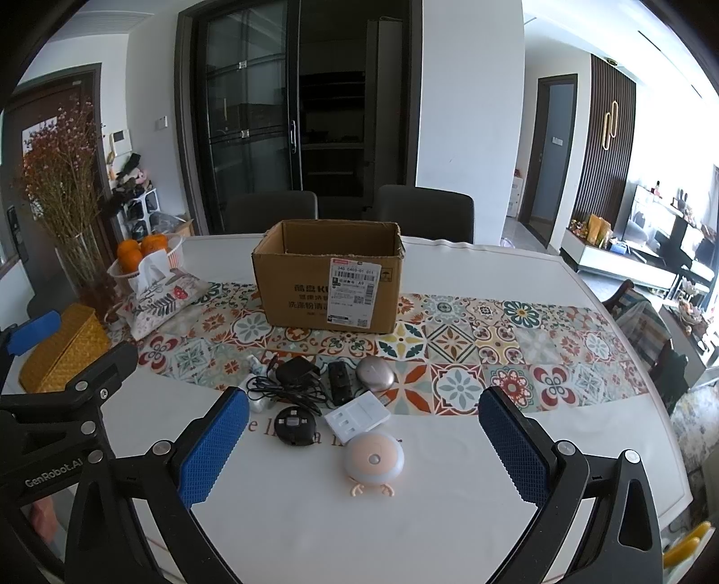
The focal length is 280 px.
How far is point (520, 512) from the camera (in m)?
0.232
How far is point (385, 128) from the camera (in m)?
1.459
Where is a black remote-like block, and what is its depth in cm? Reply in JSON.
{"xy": [340, 382], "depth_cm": 37.7}
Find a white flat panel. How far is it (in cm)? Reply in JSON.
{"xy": [357, 416], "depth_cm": 34.2}
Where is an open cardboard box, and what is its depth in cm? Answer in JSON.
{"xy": [330, 288], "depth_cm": 43.2}
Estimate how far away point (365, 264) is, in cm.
40.2
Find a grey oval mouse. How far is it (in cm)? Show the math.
Location: (375, 373)
Edges: (363, 386), (387, 362)
Span in pixels = √((387 - 363)² + (386 - 362)²) = 34 px
Real span ≈ 4.8 cm
Distance from the camera = focal length · real span / span in pixels = 280 · 4.8 / 34 = 39.5 cm
